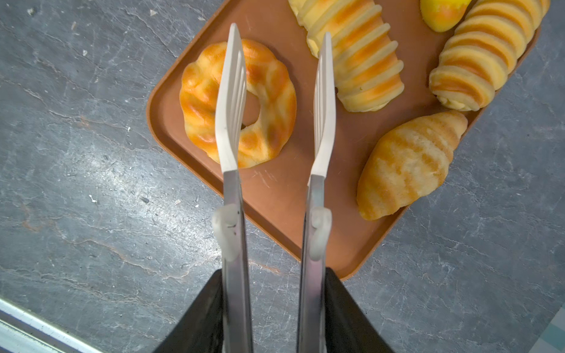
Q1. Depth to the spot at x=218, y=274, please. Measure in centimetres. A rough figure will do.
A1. It's about 9 cm away.

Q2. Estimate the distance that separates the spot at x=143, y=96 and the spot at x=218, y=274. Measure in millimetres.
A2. 177 mm or so.

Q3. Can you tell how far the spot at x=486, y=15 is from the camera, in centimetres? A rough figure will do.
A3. That's 20 cm.

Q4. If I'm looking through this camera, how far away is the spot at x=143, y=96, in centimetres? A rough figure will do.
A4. The camera is 18 cm from the spot at x=143, y=96.

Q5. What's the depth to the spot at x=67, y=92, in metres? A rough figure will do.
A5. That's 0.17 m.

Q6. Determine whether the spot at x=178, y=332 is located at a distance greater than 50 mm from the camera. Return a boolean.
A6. true

